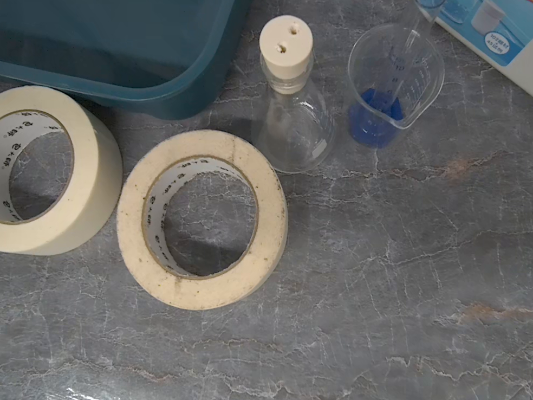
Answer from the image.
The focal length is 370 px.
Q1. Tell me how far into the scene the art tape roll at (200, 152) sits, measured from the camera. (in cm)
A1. ~25.9 centimetres.

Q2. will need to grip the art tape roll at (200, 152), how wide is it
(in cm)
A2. ~11.8 centimetres.

